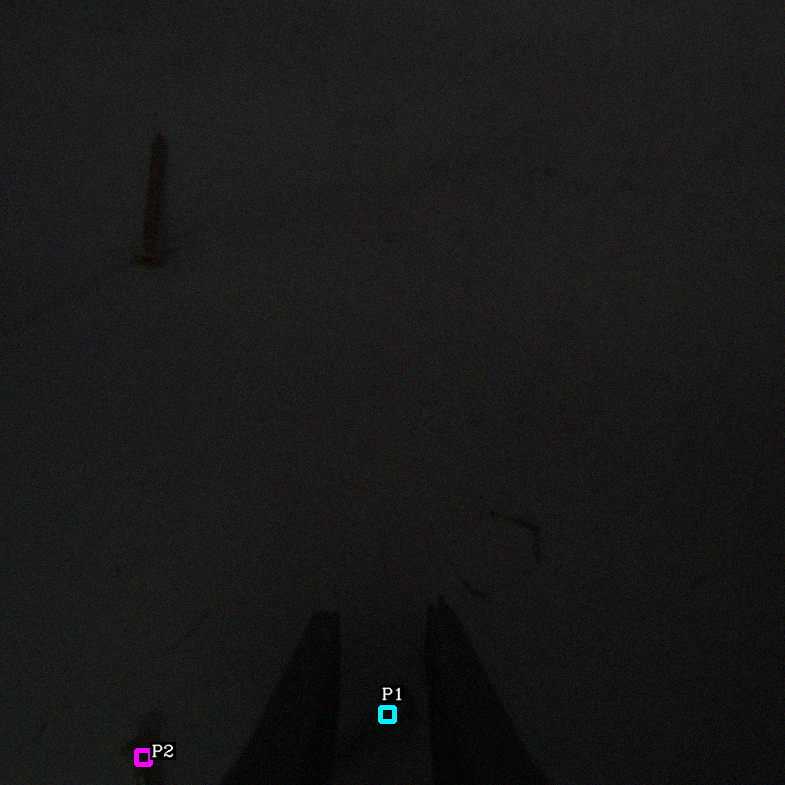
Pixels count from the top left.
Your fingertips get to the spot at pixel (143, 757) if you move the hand 5.1 cm left, 2.7 cm down and 0.9 cm back.
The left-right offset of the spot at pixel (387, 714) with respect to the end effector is 0.3 cm right.
